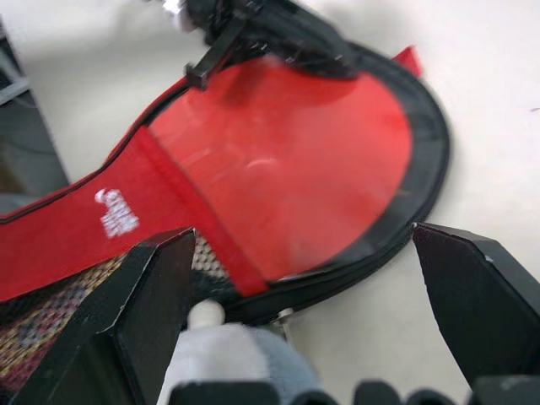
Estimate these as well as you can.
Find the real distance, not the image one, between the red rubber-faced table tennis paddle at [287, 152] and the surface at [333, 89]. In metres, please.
~0.057m

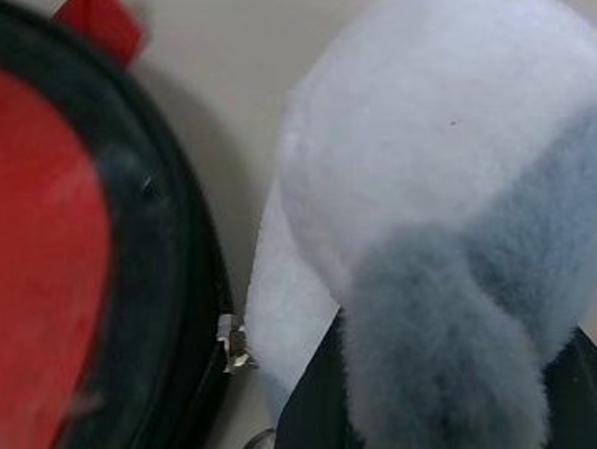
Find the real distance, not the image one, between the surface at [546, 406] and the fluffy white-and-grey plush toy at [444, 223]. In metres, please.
~0.022m

